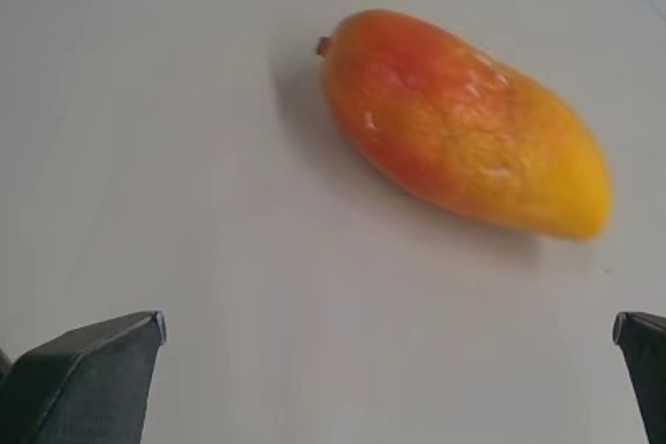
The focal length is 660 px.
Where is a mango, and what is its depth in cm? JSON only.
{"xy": [464, 127], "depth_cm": 22.0}
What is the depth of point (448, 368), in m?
0.238
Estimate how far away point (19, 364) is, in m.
0.074
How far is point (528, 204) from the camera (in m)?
0.228
